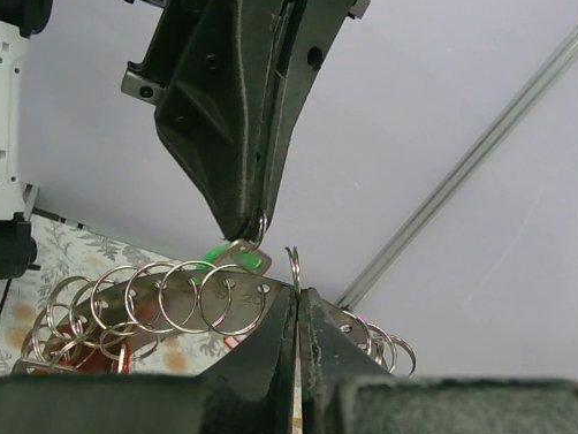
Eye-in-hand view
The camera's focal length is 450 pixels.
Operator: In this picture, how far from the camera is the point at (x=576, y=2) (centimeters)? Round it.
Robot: About 83 centimeters from the camera.
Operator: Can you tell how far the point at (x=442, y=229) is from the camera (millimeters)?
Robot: The camera is 977 millimeters from the point at (x=442, y=229).
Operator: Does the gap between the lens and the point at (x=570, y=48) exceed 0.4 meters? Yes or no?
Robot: Yes.
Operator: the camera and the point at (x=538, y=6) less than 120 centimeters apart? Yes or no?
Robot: Yes.
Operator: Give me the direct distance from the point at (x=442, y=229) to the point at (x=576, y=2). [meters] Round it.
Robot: Close to 0.49 meters.
